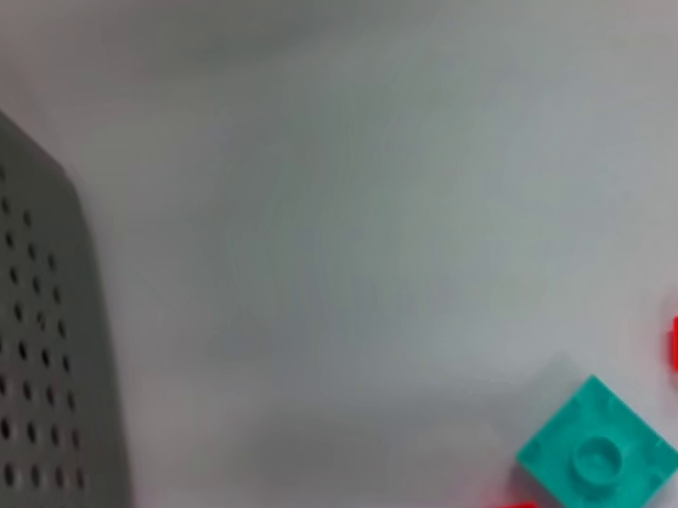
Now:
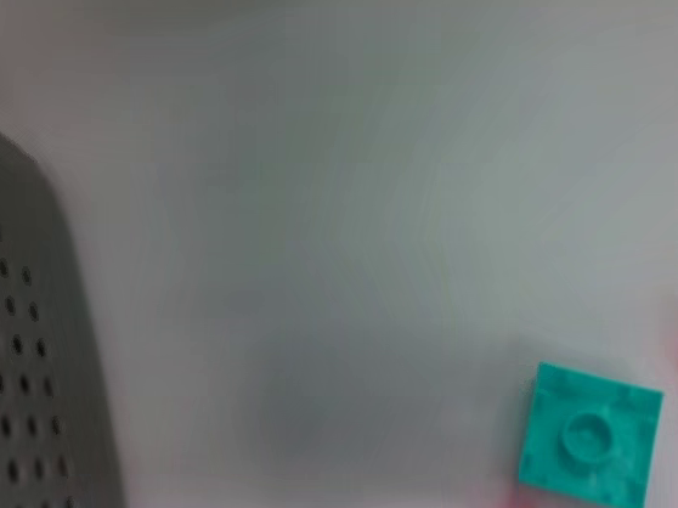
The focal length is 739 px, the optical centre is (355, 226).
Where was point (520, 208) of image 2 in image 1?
[508, 214]
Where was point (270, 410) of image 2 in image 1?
[273, 401]
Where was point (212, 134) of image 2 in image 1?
[224, 149]
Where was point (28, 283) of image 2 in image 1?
[52, 273]
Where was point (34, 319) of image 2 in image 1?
[57, 304]
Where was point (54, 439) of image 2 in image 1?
[70, 414]
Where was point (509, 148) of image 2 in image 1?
[498, 161]
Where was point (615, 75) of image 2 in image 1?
[594, 96]
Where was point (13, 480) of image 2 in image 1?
[33, 441]
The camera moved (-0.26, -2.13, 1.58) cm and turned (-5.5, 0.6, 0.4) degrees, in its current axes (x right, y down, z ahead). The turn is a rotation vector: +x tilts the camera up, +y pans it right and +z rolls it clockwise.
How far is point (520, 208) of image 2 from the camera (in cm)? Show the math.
Match in image 1: (508, 214)
Lens distortion: small
Without the rotation = (508, 214) rotated by (5.5, -0.6, -0.4) degrees = (501, 142)
Parallax in y = 142 − 208 = -66 px
Pixels from centre = 142 − 226 = -84 px
Depth = (focal length × move down − pixels from centre × move ahead) / parallax = (739 × (-2.13) − (-84) × 1.58) / (-66) = (-1574.07 − (-132.72)) / (-66) = -1441.35 / (-66) = 21.8 cm
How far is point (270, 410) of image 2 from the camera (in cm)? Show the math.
Match in image 1: (273, 401)
Lens distortion: small
Without the rotation = (273, 401) rotated by (5.5, -0.6, -0.4) degrees = (268, 328)
Parallax in y = 328 − 410 = -82 px
Pixels from centre = 328 − 226 = 102 px
Depth = (focal length × move down − pixels from centre × move ahead) / parallax = (739 × (-2.13) − 102 × 1.58) / (-82) = (-1574.07 − 161.16) / (-82) = -1735.23 / (-82) = 21.2 cm
